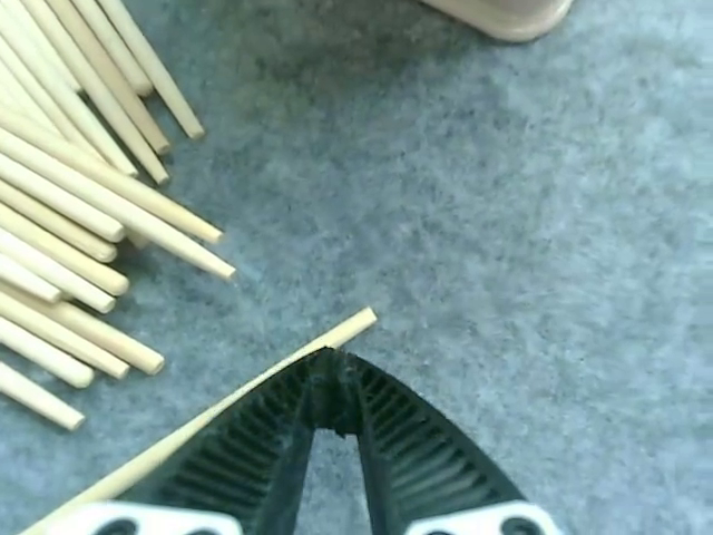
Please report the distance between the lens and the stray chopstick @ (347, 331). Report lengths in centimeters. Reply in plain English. Somewhere near 13.6 cm.
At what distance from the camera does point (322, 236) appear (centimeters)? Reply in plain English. It's about 14.5 cm away.
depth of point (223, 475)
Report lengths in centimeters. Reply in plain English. That's 8.4 cm.
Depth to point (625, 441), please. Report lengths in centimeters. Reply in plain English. It's about 13.9 cm away.
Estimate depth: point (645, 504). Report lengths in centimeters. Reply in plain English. Around 13.6 cm.
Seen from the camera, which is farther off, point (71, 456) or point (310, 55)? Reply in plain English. That's point (310, 55).
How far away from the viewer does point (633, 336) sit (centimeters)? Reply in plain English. Point (633, 336) sits about 14.4 cm away.
